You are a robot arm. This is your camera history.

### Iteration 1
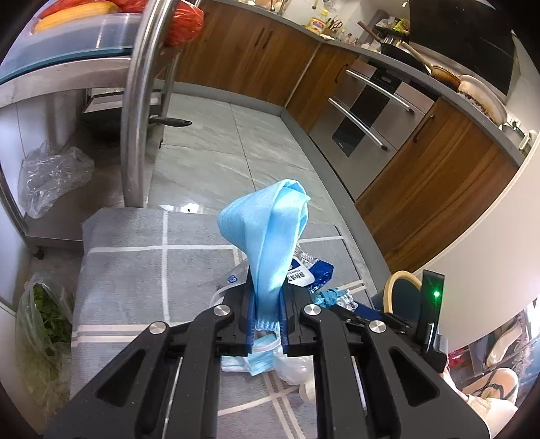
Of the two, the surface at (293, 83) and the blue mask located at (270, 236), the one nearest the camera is the blue mask located at (270, 236).
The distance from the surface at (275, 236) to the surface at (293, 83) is 65.3 inches.
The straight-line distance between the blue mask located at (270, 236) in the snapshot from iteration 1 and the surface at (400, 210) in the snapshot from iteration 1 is 30.7 inches.
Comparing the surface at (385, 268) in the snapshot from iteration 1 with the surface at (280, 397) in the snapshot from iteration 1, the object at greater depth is the surface at (385, 268) in the snapshot from iteration 1.

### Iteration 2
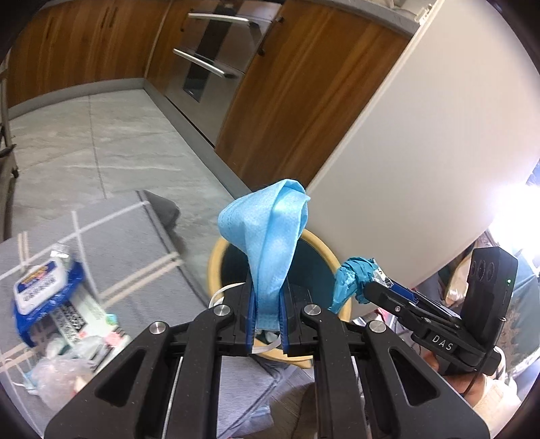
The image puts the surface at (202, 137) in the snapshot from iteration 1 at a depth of 36.7 inches.

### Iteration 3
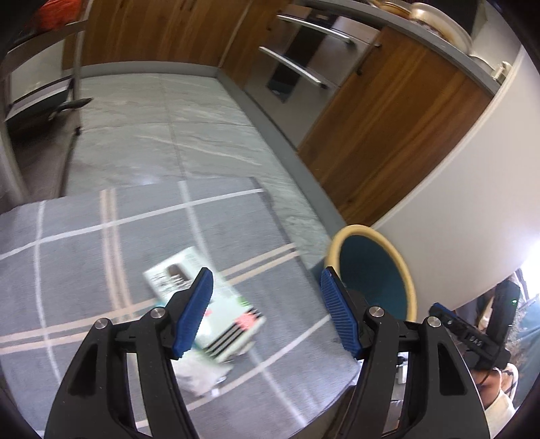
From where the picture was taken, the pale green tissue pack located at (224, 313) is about 7.8 inches away.
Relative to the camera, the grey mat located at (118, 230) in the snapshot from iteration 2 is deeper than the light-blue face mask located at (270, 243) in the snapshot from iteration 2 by 6.8 inches.
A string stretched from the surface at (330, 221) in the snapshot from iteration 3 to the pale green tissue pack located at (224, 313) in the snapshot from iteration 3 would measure 23.8 inches.
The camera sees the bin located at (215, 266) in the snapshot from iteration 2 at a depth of 11.0 inches.
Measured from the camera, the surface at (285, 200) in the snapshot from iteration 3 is 30.2 inches away.
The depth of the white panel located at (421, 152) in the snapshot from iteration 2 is 10.1 inches.
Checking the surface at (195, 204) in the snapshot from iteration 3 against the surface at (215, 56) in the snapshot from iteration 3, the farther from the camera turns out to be the surface at (215, 56) in the snapshot from iteration 3.
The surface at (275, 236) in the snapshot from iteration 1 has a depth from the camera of 3.9 inches.
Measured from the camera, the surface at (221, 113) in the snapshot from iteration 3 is 37.9 inches away.
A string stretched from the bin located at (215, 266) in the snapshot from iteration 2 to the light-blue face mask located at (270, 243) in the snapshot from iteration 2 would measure 7.9 inches.
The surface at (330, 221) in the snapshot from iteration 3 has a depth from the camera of 28.7 inches.
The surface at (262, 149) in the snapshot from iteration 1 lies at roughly 42.7 inches from the camera.
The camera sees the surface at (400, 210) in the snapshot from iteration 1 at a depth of 26.9 inches.
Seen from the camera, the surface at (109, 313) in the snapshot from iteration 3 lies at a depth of 6.5 inches.
